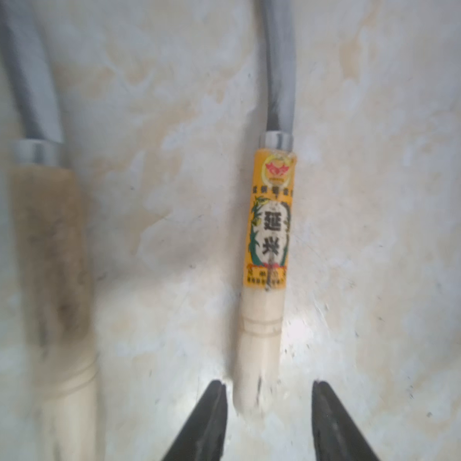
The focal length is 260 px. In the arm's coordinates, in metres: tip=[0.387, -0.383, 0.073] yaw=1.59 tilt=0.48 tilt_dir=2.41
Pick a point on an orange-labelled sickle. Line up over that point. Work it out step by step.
Orange-labelled sickle: at (269, 223)
Spot straight below the gripper: (236, 338)
Error right in the picture ≈ 0.012 m
Error up in the picture ≈ 0.055 m
Picture right, in the arm's axes = (cos(yaw), sin(yaw)) = (cos(1.59), sin(1.59)) = (-0.019, 1.000)
Picture up, in the arm's axes = (-sin(yaw), cos(yaw)) = (-1.000, -0.019)
Move = error right × picture right + error up × picture up = 0.012 × (-0.019, 1.000) + 0.055 × (-1.000, -0.019) = (-0.055, 0.011) m
Target = tip + move = (0.387, -0.383) + (-0.055, 0.011) = (0.332, -0.372) m
Length of the move = √((-0.055)² + 0.011²) = 0.056 m
Lined up already (within 0.02 m)? 0.056 ≥ 0.02, so no
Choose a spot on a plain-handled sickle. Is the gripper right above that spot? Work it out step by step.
Plain-handled sickle: at (52, 248)
Spot straight below the gripper: (236, 338)
Error right in the picture ≈ -0.072 m
Error up in the picture ≈ 0.047 m
Picture right, in the arm's axes = (cos(yaw), sin(yaw)) = (cos(1.59), sin(1.59)) = (-0.019, 1.000)
Picture up, in the arm's axes = (-sin(yaw), cos(yaw)) = (-1.000, -0.019)
Move = error right × picture right + error up × picture up = -0.072 × (-0.019, 1.000) + 0.047 × (-1.000, -0.019) = (-0.046, -0.073) m
Target = tip + move = (0.387, -0.383) + (-0.046, -0.073) = (0.341, -0.456) m
Length of the move = √((-0.046)² + (-0.073)²) = 0.086 m
Lined up (within 0.02 m)? 0.086 ≥ 0.02, so no
